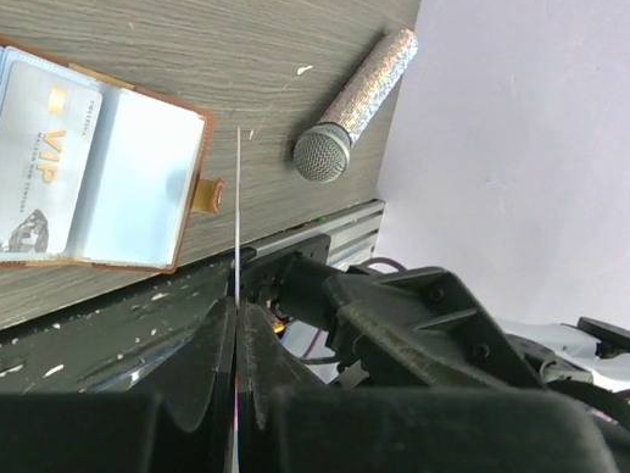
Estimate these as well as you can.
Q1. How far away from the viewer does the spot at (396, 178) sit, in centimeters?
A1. 77.8cm

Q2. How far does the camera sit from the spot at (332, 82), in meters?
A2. 0.524m

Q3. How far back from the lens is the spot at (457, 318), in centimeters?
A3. 22.7cm

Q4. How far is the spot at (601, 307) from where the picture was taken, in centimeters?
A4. 69.4cm

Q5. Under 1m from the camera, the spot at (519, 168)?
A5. yes

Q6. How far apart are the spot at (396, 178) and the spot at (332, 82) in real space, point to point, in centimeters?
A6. 28.1cm

